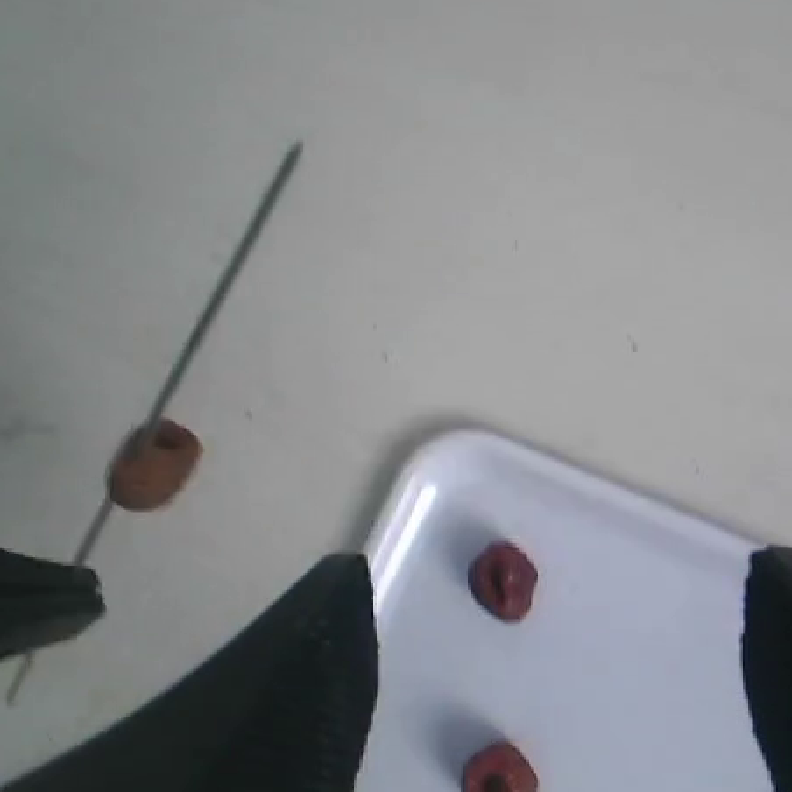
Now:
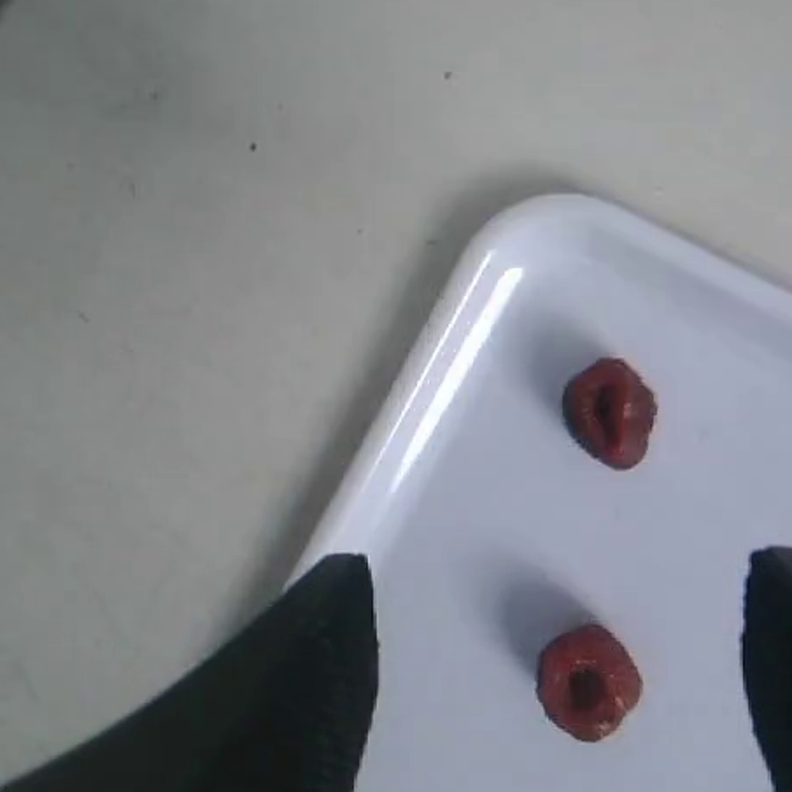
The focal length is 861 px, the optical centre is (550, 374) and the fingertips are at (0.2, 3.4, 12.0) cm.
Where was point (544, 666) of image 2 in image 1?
[466, 776]
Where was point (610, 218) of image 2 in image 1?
[497, 444]
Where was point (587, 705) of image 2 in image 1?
out of view
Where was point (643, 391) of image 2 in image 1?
[523, 564]
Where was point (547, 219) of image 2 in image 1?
[456, 449]
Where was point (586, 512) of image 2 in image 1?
[491, 657]
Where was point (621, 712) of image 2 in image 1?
out of view
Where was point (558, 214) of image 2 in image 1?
[463, 445]
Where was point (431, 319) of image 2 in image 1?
[377, 524]
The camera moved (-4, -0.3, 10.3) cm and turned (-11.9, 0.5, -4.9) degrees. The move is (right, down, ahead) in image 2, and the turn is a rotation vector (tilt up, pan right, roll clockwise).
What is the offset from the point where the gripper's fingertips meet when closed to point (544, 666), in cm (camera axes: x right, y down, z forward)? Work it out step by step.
Match in image 1: (466, 776)
Lens distortion: small
With the camera's turn undone = (466, 776) rotated by (11.9, -0.5, 4.9) degrees = (440, 567)
Disparity in x = 440 − 544 = -104 px
Pixels from centre = 440 − 550 = -110 px
Depth = (focal length × move right − pixels from centre × move ahead) / disparity = (861 × (-4) − (-110) × 10.3) / (-104) = (-3444 − (-1133)) / (-104) = -2311 / (-104) = 22.2 cm
Right of the camera = (x − centre x) × depth / focal length = (544 − 550) × 22.2 / 861 = -0.2 cm
Down from the camera = (y − centre y) × depth / focal length = (666 − 374) × 22.2 / 861 = 7.5 cm
From the fingertips = (right, down, depth) − fingertips = (-0.2, 7.5, 22.2) − (0.2, 3.4, 12.0) = (-0.4, 4.1, 10.2) cm
Is that point where the fingertips would close? no
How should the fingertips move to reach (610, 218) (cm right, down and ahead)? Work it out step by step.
Match in image 1: (497, 444)
Lens distortion: small
With the camera's turn undone = (497, 444) rotated by (11.9, -0.5, 4.9) degrees = (491, 259)
Disparity in x = 491 − 610 = -119 px
Pixels from centre = 491 − 550 = -59 px
Depth = (focal length × move right − pixels from centre × move ahead) / disparity = (861 × (-4) − (-59) × 10.3) / (-119) = (-3444 − (-607.7)) / (-119) = -2836.3 / (-119) = 23.8 cm
Right of the camera = (x − centre x) × depth / focal length = (610 − 550) × 23.8 / 861 = 1.7 cm
Down from the camera = (y − centre y) × depth / focal length = (218 − 374) × 23.8 / 861 = -4.3 cm
From the fingertips = (right, down, depth) − fingertips = (1.7, -4.3, 23.8) − (0.2, 3.4, 12.0) = (1.5, -7.7, 11.8) cm
Is that point where the fingertips would close? no
